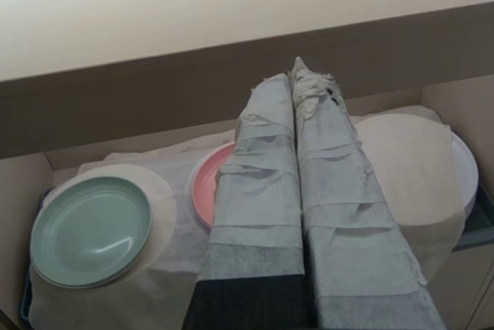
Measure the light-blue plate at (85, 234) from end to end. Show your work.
Actual size ≈ 19.2 cm
Edges: (30, 248), (152, 217)
Apparent size = √((152 - 30)² + (248 - 217)²) = 126 px
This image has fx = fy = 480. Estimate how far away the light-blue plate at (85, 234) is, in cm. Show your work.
Depth = focal length × actual size / apparent size = 480 × 19.2 / 126 = 73.1 cm
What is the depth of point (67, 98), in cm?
42.7
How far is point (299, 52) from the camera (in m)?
0.436
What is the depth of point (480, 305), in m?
0.954
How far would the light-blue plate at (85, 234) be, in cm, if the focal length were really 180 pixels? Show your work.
Depth = focal length × actual size / apparent size = 180 × 19.2 / 126 = 27.4 cm
